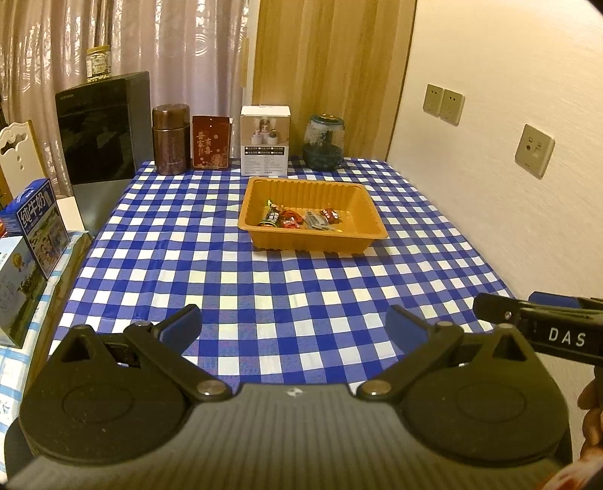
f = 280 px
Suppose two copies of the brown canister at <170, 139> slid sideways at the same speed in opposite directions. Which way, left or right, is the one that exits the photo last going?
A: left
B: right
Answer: B: right
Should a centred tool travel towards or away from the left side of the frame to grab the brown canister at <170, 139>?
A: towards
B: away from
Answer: A: towards
